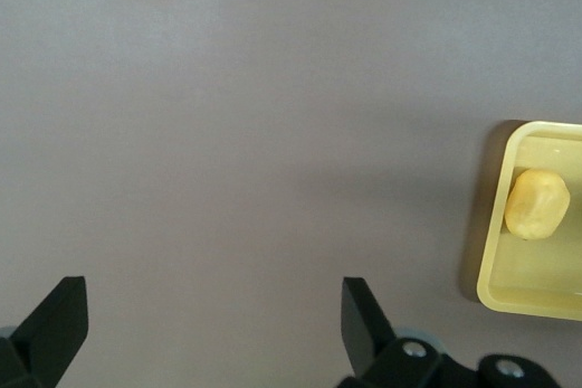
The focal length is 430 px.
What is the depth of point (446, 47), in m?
0.537
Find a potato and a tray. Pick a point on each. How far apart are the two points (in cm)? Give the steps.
Potato: pixel (536, 204), depth ≈ 52.1 cm
Tray: pixel (495, 251), depth ≈ 56.1 cm
Offset across the image ≈ 7.2 cm
Depth offset = 56.1 - 52.1 = 4.0 cm
Straight-line distance = sqrt(offset across the image^2 + depth offset^2) = sqrt(7.2^2 + 4.0^2) = 8.2 cm
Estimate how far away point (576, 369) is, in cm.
59.9
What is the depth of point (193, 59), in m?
0.565
